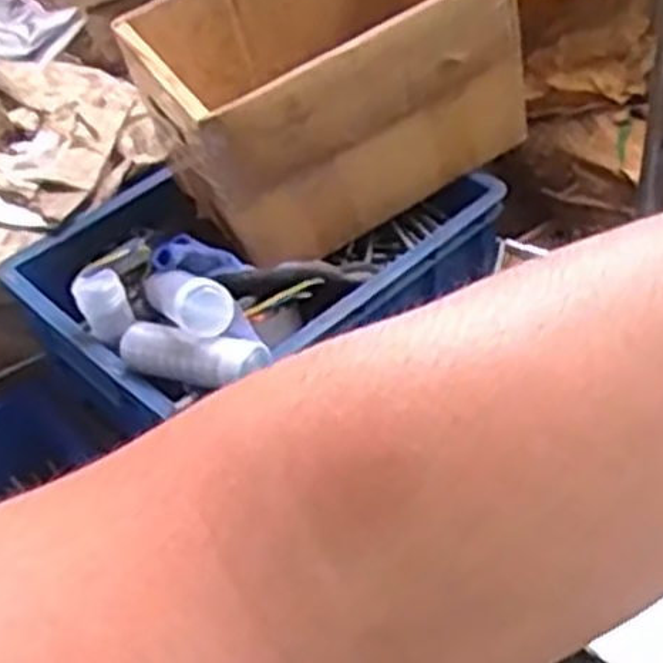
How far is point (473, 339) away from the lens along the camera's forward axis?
0.753ft

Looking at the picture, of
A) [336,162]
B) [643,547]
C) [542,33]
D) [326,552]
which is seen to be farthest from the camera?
[542,33]

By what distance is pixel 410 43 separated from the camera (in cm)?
89.3

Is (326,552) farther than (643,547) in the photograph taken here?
No

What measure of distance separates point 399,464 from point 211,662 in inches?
2.04

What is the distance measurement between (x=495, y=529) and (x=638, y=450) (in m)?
0.037

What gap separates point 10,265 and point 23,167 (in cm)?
14.3

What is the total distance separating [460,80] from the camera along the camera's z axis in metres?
0.955

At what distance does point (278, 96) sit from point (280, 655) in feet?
2.274

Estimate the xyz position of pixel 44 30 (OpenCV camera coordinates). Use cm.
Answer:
(-39.5, -41.9, 150.1)

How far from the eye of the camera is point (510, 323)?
234 millimetres

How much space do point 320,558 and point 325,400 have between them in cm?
3.2

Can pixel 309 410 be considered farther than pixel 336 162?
No

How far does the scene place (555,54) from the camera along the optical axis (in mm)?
1164

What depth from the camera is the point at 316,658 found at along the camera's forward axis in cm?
21.3

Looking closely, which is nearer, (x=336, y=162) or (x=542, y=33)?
(x=336, y=162)

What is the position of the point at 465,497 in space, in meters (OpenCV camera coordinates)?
(0.028, 0.034, 0.218)

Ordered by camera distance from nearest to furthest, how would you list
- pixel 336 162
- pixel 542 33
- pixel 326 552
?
pixel 326 552 < pixel 336 162 < pixel 542 33

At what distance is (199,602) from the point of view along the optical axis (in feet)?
0.667

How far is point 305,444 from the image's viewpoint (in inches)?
8.46

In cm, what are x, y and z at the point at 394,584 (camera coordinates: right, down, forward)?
(1.3, 5.1, 21.6)

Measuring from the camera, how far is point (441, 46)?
3.005 ft

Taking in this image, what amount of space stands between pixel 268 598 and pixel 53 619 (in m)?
0.039
